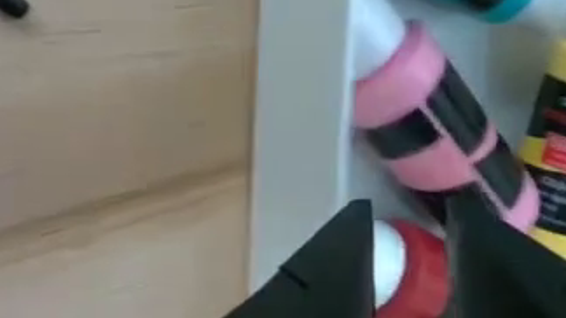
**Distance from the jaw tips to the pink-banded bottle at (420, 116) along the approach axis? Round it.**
0.05 m

